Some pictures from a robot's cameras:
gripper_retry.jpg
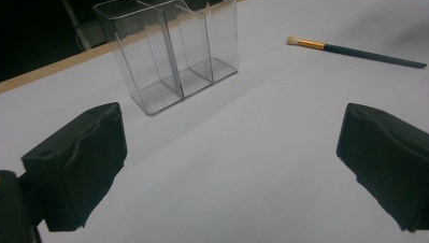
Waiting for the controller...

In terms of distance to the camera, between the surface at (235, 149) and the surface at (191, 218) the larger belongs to the surface at (235, 149).
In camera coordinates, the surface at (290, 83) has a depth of 0.265 m.
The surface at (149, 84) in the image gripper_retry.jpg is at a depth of 0.227 m.
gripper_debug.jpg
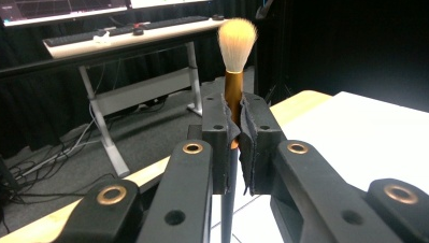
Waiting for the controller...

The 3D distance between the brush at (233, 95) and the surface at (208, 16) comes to 2.224 m.
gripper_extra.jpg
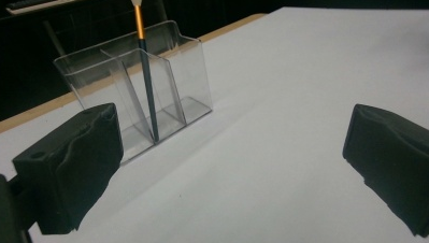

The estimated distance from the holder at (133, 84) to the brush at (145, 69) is 0.017 m.
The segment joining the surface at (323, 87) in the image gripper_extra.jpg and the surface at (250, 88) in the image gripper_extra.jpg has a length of 0.094 m.
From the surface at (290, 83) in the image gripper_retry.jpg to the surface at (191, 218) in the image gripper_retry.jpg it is 0.185 m.
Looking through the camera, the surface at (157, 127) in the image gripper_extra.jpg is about 0.243 m away.
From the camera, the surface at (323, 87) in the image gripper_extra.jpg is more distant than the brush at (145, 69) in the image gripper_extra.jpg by 0.084 m.
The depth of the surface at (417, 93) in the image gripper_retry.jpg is 0.227 m.
